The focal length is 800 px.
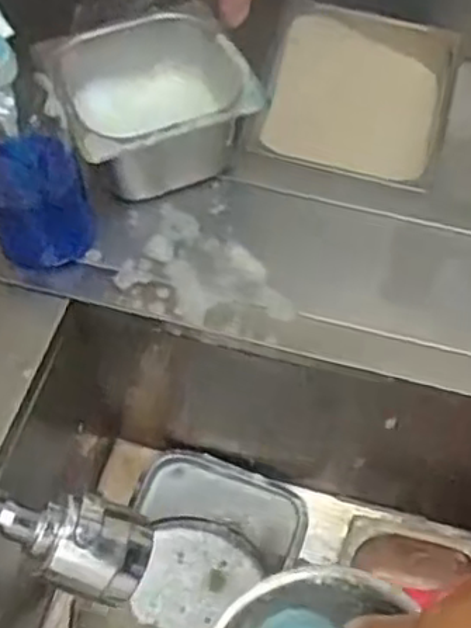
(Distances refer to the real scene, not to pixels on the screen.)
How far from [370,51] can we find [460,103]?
307 mm

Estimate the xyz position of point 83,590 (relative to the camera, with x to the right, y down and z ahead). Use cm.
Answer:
(-7.3, 13.3, 37.4)

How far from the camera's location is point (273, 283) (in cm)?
77.6

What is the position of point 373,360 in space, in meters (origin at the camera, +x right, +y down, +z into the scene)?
(0.126, 0.043, 0.726)

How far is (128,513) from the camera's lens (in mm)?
392

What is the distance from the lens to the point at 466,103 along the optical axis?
155.3cm

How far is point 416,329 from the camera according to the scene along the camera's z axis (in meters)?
0.744

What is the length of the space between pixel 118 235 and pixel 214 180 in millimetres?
120

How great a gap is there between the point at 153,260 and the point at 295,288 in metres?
0.142

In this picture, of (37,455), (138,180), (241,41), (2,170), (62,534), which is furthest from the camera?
(241,41)

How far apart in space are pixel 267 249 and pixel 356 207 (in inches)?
4.23

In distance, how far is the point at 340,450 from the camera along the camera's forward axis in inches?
34.70

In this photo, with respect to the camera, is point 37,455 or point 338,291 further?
point 37,455

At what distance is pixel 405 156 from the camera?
1.445 m

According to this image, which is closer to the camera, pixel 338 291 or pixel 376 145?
pixel 338 291

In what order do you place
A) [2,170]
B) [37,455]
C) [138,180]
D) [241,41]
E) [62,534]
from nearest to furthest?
[62,534] < [2,170] < [138,180] < [37,455] < [241,41]

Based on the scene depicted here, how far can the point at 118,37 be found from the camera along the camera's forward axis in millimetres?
842

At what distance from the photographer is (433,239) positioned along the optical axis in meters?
0.797

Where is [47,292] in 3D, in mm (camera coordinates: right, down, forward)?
(-177, -18, 774)

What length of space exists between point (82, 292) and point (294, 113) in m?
0.754

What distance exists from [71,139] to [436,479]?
0.514m

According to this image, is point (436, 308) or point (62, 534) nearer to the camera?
point (62, 534)

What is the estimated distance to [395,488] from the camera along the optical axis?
0.917 metres
